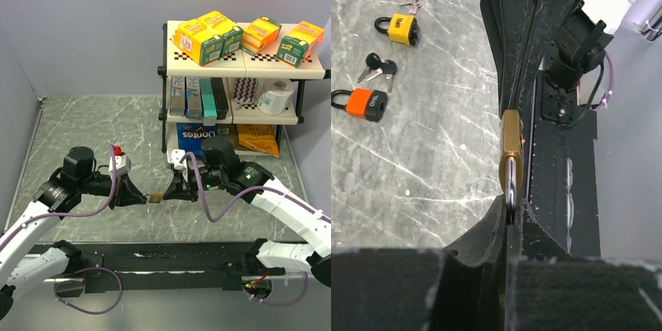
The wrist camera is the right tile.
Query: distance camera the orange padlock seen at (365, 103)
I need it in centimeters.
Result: Approximately 38.6 centimeters.
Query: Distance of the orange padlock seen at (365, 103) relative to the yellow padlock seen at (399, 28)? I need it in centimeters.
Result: Roughly 15.7 centimeters.
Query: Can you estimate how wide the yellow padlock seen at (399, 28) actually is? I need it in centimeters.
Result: 4.7 centimeters wide.
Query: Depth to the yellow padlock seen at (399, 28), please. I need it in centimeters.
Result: 45.4 centimeters.
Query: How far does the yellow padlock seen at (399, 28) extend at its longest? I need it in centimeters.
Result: I'd say 6.9 centimeters.
